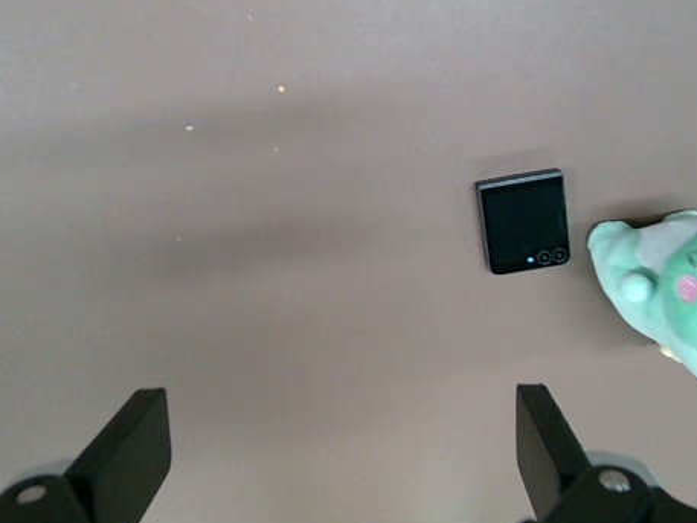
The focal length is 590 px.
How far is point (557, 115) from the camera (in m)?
0.48
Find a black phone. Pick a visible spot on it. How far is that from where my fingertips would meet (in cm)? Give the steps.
Where the fingertips would meet: pixel (343, 397), depth ≈ 16.4 cm
Black phone: pixel (522, 206), depth ≈ 49.4 cm
Forward = object depth − fingertip depth = 49.4 − 16.4 = 33.0 cm
Right of the fingertips ≈ 12.8 cm
Down from the fingertips ≈ -3.9 cm
Total distance = √(forward² + right² + down²) = √(33.0² + 12.8² + (-3.9)²) = 35.6 cm
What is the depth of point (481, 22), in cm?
46.6
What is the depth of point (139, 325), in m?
0.52
